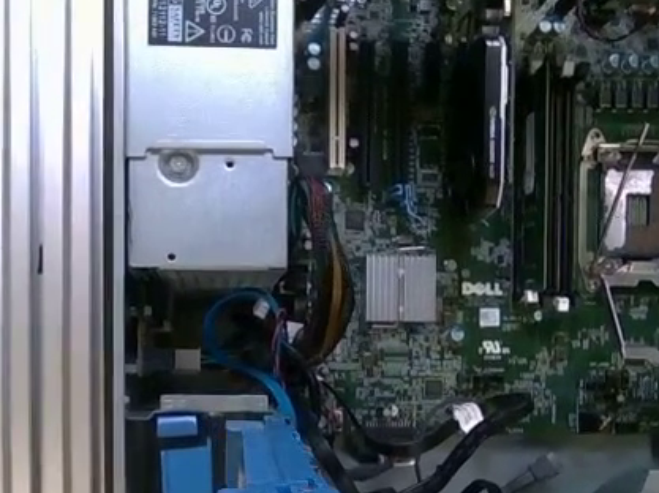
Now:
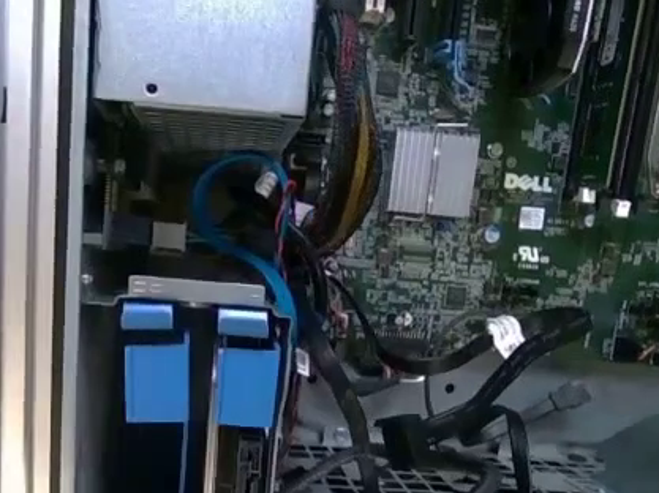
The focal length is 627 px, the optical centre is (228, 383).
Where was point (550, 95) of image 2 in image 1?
[488, 220]
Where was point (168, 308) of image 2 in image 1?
[192, 418]
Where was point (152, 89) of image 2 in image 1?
[172, 257]
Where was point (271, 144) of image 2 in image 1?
[263, 283]
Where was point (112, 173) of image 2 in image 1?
[142, 316]
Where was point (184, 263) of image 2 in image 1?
[200, 379]
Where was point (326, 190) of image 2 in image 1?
[312, 310]
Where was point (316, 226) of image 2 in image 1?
[306, 341]
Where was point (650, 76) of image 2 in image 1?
[566, 200]
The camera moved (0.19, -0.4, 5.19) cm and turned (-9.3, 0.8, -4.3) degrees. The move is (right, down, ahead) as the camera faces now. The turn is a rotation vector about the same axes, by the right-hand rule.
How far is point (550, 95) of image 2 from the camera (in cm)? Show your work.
Same point in image 1: (488, 220)
Lens distortion: small
Corrected for the turn = (488, 220) rotated by (9.3, -0.8, 4.3) degrees = (508, 128)
Parallax in x = 508 − 550 = -42 px
Pixels from centre = 508 − 228 = 280 px
Depth = (focal length × move right − pixels from centre × move ahead) ÷ parallax = (627 × 0.19 − 280 × 5.19) ÷ (-42) = (119.13 − 1453.2) ÷ (-42) = -1334.07 ÷ (-42) = 31.8 cm
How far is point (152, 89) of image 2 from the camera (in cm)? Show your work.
Same point in image 1: (172, 257)
Lens distortion: small
Corrected for the turn = (172, 257) rotated by (9.3, -0.8, 4.3) degrees = (174, 142)
Parallax in y = 142 − 89 = 53 px
Pixels from centre = 142 − 383 = -241 px
Depth = (focal length × move down − pixels from centre × move ahead) ÷ parallax = (627 × (-0.4) − (-241) × 5.19) ÷ 53 = (-250.8 − (-1250.79)) ÷ 53 = 999.99 ÷ 53 = 18.9 cm
